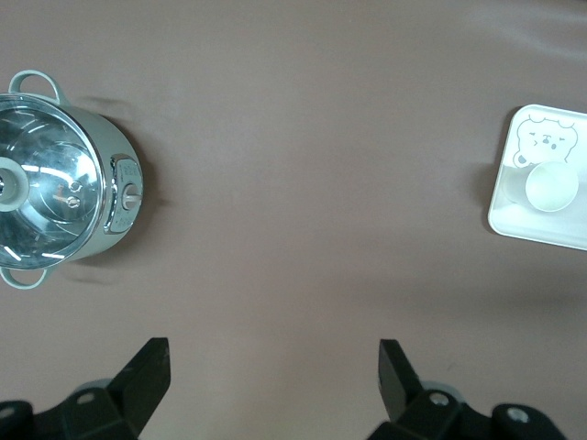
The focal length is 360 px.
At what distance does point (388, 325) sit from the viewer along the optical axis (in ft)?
2.093

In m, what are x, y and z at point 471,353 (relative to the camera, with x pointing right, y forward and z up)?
(0.319, 0.641, -0.235)

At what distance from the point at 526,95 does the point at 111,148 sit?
0.668 m

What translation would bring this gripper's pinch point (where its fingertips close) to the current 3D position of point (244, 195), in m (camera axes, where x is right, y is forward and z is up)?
(-0.080, 0.453, 0.111)

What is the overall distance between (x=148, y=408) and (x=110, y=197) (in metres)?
0.436

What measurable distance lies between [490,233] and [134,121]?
64.5cm

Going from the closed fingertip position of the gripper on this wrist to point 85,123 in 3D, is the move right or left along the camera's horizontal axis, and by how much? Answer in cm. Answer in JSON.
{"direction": "left", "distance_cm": 28.6}

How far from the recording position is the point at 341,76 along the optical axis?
1.942 feet

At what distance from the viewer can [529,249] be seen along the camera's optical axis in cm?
61.9

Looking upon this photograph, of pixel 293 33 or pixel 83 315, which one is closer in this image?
pixel 293 33

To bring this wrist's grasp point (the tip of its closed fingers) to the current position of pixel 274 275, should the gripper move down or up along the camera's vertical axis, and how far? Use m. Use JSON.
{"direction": "down", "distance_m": 0.029}

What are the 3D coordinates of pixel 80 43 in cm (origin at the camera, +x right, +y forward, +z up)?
(-36.4, 59.3, 30.4)

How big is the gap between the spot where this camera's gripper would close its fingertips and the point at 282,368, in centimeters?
52.8

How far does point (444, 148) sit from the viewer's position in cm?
60.2

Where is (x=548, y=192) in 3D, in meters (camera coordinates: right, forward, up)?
(0.400, 0.558, 0.051)

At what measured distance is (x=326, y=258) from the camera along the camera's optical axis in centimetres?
62.6

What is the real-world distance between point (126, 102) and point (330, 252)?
1.431 feet

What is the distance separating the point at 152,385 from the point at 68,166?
0.534 m

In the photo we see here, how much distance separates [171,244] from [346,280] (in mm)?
315

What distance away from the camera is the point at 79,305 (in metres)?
0.645

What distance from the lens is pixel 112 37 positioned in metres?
0.591

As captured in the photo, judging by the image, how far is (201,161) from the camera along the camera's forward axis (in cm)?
61.2

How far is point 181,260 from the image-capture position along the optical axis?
632 millimetres

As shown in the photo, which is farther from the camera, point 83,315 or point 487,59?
point 83,315

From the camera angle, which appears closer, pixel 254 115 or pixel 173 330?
pixel 254 115
